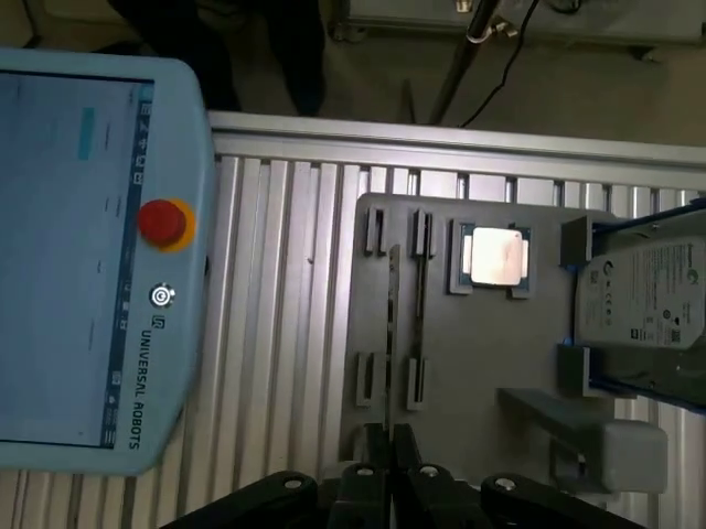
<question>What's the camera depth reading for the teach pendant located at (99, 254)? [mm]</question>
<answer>303 millimeters</answer>
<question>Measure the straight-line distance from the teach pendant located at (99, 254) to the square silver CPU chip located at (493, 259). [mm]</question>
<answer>283 millimeters</answer>
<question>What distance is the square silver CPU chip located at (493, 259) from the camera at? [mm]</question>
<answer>322 millimeters</answer>
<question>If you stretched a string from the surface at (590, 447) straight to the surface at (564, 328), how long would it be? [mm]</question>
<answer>146 millimeters</answer>
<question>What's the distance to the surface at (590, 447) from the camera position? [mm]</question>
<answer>200 millimeters</answer>
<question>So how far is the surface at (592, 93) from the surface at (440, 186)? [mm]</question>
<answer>1174 millimeters</answer>
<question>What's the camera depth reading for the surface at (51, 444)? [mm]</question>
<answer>289 millimeters</answer>
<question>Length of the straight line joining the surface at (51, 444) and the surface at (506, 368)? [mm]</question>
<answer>325 millimeters</answer>
